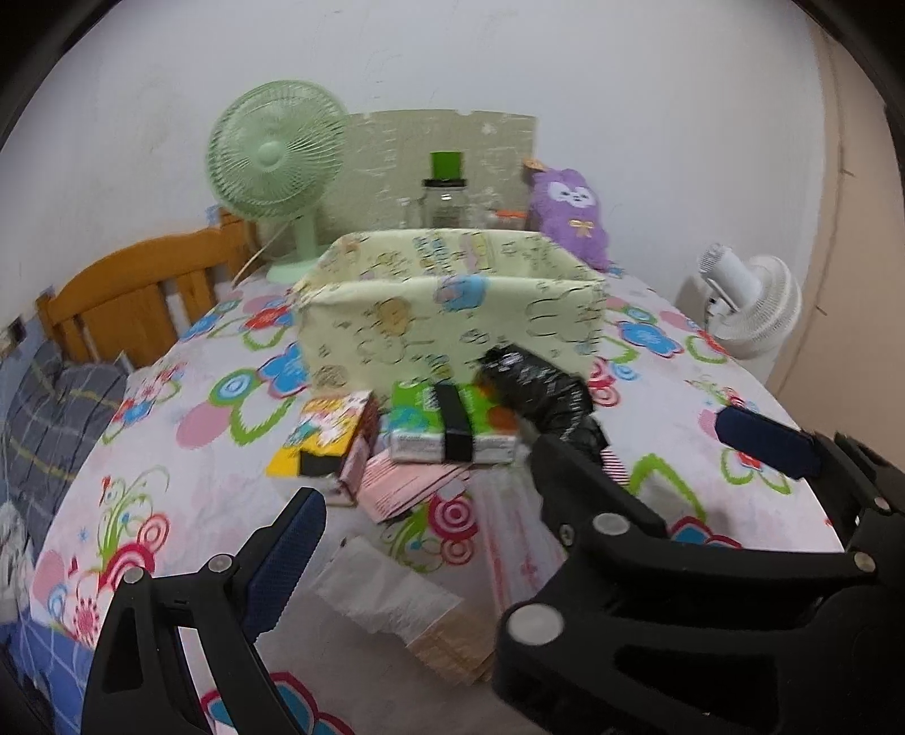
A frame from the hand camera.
If you use the purple plush as a reference, is the white tissue packet at (x=384, y=593) on the left or the right in the photo?
Answer:
left
Is the crumpled black bag roll narrow enough for fingers limited to a 80 mm opening? Return a boolean.
Answer:
true
Does moving the purple plush to where the white tissue packet at (x=384, y=593) is mean moving it farther from the camera or closer to the camera?
Answer:
closer
To end up at the colourful yellow carton at (x=328, y=435), does the purple plush have to move farther from the camera or closer to it?
Answer:
closer
The purple plush is fixed in place; which horizontal direction should the colourful yellow carton at (x=328, y=435) be shifted to reach it?
Answer:
right
